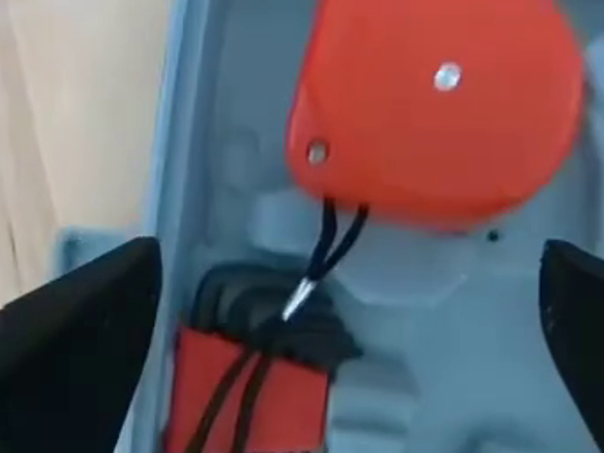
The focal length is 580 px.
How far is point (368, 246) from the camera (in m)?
0.134
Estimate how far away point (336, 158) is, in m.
0.113
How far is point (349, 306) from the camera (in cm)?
13.5
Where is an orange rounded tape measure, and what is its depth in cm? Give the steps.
Location: (441, 98)
Edges: (307, 57), (577, 125)
Size in pixels = √((577 − 307)² + (125 − 57)²) = 278 px
Real size ≈ 5.4 cm
Distance from the camera = focal length × real size / size in pixels = 580 × 5.4 / 278 = 11.3 cm
